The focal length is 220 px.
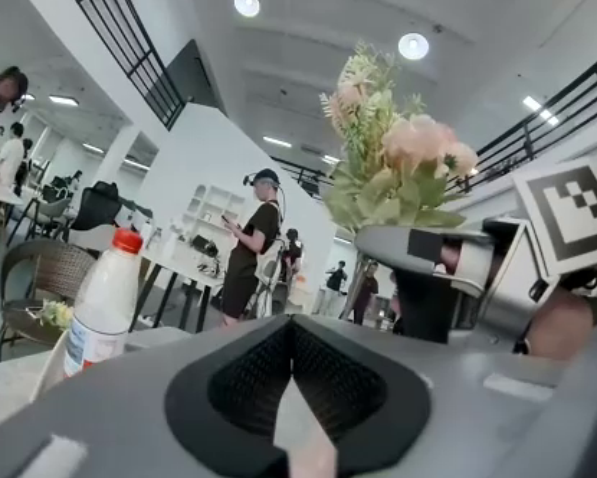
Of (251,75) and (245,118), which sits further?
(245,118)

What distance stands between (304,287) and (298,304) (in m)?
0.293

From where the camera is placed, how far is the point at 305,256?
360.8cm

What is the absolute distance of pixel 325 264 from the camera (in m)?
3.651

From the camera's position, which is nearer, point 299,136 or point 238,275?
point 238,275

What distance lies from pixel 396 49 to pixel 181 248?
575.4 cm

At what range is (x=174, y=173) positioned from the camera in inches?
139.64

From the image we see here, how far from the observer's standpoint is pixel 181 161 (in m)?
3.605

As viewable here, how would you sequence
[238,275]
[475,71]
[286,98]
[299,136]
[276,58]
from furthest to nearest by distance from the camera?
1. [299,136]
2. [286,98]
3. [276,58]
4. [475,71]
5. [238,275]

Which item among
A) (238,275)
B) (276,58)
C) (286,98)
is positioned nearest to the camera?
(238,275)

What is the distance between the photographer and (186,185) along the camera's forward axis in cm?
353.2

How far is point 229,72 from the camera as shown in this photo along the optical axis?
4.682m

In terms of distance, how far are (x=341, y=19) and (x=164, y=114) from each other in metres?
4.164

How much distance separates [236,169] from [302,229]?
1622 millimetres

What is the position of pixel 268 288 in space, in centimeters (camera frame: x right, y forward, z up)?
(-19.5, 140.2, -32.5)

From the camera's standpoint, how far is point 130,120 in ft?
8.832

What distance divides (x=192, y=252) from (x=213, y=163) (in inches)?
65.60

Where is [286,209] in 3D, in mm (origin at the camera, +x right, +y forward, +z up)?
(-198, 3680, 503)

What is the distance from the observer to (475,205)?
2.675 meters

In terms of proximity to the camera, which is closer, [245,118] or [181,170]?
[181,170]

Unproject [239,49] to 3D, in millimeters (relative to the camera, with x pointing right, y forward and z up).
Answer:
(-1562, 4370, 4944)

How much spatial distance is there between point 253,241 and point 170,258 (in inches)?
26.86

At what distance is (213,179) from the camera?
11.851 feet
